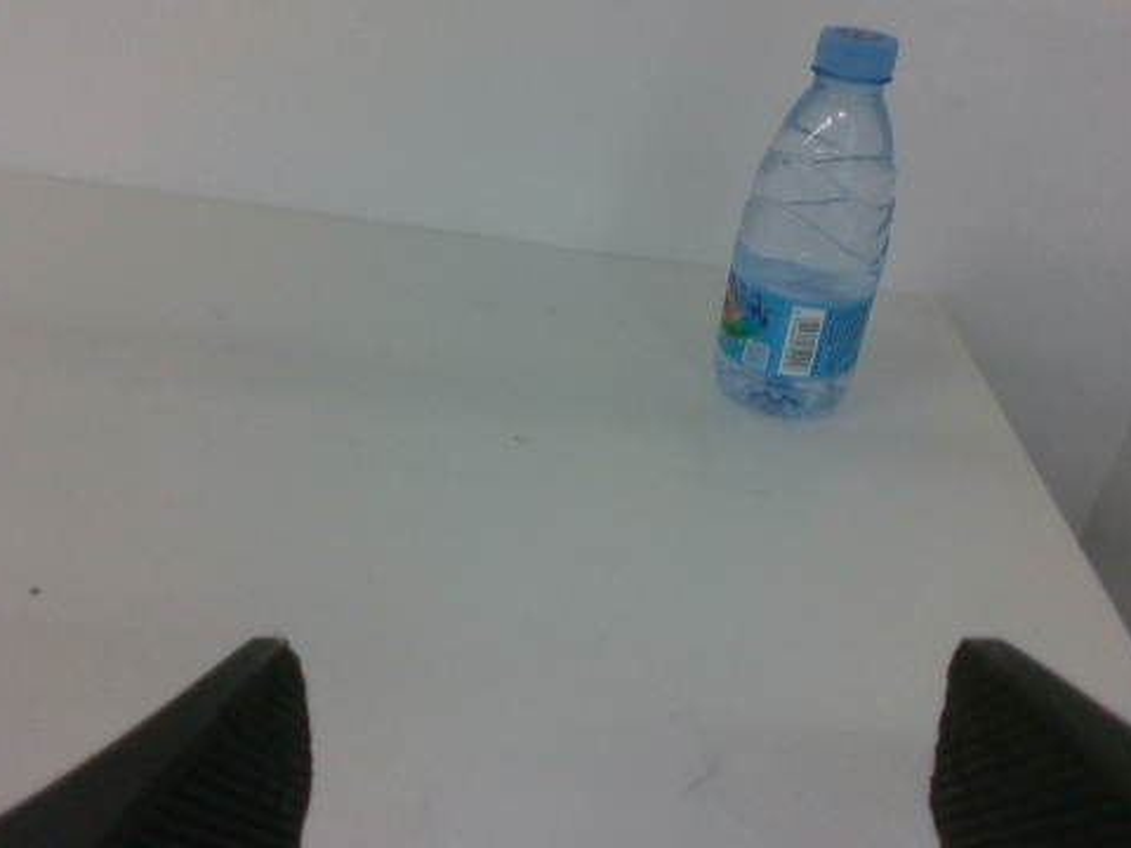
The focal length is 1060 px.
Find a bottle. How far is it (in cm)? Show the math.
Pixel: (811, 236)
Endpoints: (746, 203), (890, 239)
Size in the image = sqrt((890 - 746)**2 + (239 - 203)**2) = 148 px
Real size ~ 6.3 cm
Depth = focal length * real size / size in the image = 1060 * 6.3 / 148 = 45.1 cm
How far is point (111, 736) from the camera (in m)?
0.296
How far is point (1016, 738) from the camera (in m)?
0.100
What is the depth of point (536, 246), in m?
0.629
